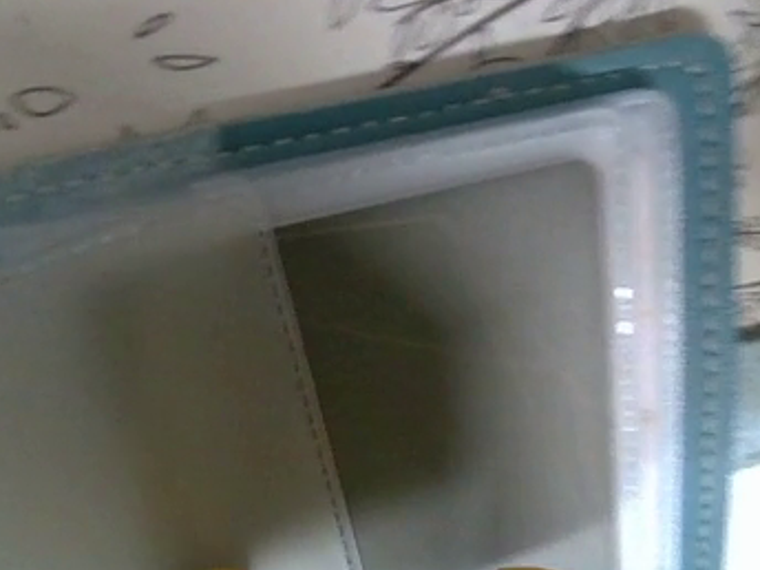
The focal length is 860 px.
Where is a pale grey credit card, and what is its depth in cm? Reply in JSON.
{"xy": [469, 352], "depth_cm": 10.2}
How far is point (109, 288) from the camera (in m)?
0.09
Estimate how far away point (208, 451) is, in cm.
9.7
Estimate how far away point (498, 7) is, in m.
0.09
